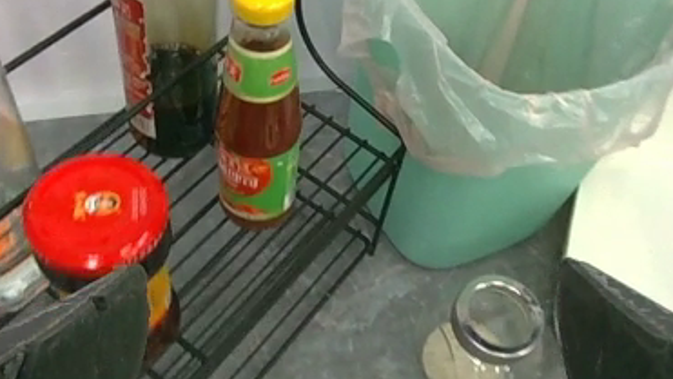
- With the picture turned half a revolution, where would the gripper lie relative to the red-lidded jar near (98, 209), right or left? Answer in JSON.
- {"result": "left"}
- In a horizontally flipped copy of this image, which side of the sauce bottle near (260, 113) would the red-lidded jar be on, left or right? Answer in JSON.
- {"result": "right"}
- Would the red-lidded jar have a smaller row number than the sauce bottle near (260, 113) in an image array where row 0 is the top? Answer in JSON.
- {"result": "no"}
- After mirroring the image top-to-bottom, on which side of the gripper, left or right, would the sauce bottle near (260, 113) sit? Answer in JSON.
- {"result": "left"}
